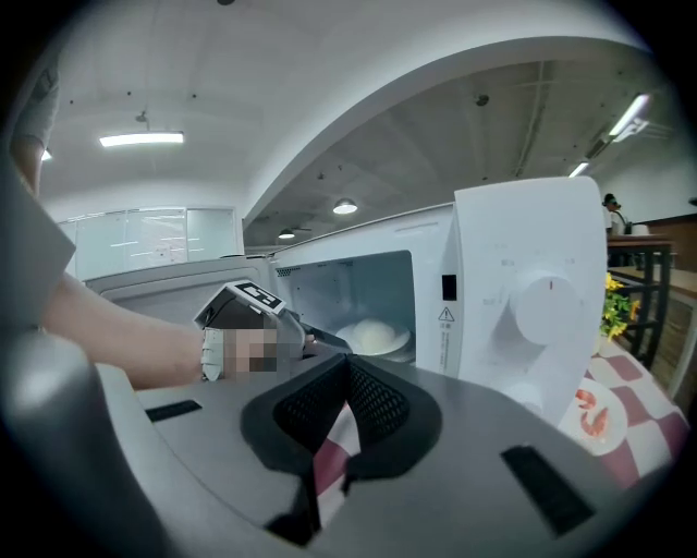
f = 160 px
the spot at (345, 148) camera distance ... 98.5 in
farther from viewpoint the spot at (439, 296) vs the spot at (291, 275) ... the spot at (291, 275)
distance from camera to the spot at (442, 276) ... 5.1 in
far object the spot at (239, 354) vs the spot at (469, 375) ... the spot at (239, 354)
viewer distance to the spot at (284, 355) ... 5.7 in
